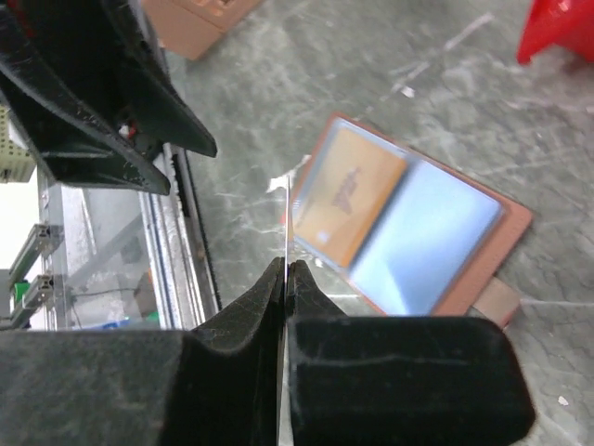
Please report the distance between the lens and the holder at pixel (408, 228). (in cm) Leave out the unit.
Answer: 23.2
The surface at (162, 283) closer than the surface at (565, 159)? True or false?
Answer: False
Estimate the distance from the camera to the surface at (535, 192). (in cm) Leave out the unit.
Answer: 19.8
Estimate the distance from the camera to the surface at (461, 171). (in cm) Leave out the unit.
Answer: 22.5
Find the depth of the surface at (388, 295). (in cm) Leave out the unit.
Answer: 23.8
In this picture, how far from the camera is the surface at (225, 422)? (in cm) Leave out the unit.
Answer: 4.7
